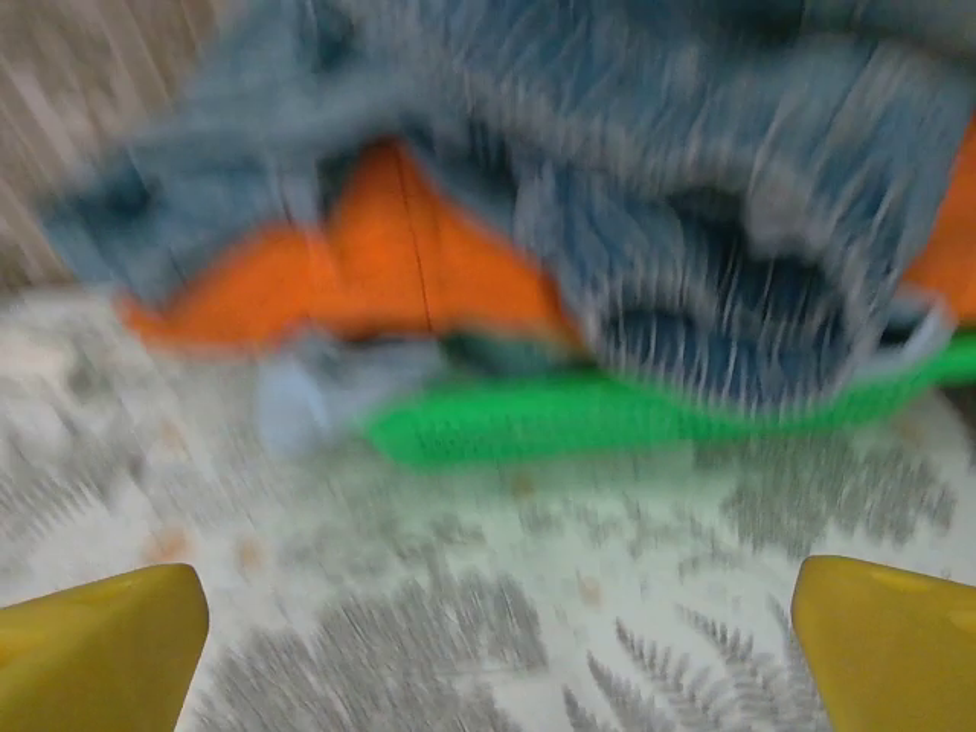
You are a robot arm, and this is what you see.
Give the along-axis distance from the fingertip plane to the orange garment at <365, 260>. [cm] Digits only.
16.0
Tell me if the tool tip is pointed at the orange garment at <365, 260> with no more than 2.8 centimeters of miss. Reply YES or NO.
NO
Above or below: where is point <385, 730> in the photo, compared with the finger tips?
below
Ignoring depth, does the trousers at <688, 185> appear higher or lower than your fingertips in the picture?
higher
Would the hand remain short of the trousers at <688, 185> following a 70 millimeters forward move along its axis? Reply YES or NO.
YES
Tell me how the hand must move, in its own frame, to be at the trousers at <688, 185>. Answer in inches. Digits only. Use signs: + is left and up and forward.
-2.6, 1.6, 5.5
